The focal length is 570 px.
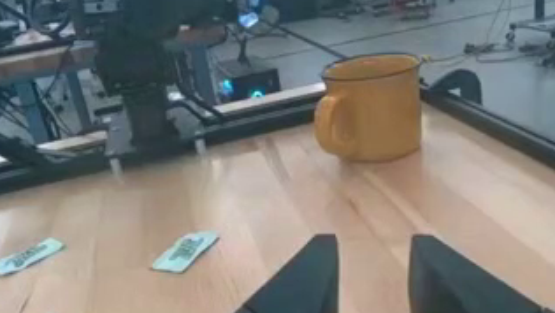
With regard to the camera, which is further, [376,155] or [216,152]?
[216,152]

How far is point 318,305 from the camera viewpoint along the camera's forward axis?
7.4 centimetres

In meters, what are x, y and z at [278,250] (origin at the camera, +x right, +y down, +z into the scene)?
(0.002, 0.078, 0.472)

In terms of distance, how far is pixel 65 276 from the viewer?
0.494 m

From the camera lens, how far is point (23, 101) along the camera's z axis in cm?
212.5

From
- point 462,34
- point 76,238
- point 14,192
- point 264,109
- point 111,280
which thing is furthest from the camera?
point 462,34

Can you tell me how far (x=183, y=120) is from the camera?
2.567 feet

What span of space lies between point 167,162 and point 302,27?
14.547 feet

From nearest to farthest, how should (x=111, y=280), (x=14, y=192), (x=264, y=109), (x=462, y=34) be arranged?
(x=111, y=280) → (x=14, y=192) → (x=264, y=109) → (x=462, y=34)

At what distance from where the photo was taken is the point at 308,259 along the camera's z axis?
0.298 ft

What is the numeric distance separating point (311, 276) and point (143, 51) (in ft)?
2.149

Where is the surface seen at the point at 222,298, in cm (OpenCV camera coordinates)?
(-4.0, 10.5, 42.2)

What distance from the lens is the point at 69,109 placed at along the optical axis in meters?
2.131

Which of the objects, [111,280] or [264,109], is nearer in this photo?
[111,280]

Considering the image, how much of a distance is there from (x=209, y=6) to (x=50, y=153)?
13.13 inches

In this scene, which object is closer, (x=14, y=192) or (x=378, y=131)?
(x=378, y=131)

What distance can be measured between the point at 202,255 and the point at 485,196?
0.256 m

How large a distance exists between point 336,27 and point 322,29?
13.5 centimetres

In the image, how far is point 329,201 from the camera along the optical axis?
54.7cm

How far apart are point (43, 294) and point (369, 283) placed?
0.265m

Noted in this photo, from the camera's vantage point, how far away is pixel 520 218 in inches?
17.86

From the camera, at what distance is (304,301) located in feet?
0.244

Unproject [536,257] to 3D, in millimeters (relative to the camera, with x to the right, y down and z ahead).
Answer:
(189, 74, 400)
